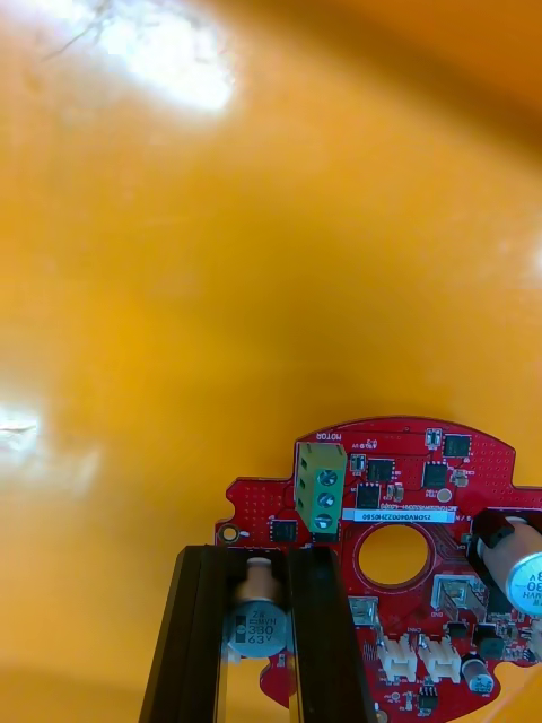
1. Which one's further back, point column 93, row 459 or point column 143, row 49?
point column 93, row 459
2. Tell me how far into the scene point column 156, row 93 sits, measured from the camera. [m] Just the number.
0.096
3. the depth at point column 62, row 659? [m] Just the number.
0.159
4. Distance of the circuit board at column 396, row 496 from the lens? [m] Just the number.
0.111
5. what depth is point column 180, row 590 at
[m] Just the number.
0.090
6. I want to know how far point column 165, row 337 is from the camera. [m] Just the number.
0.117
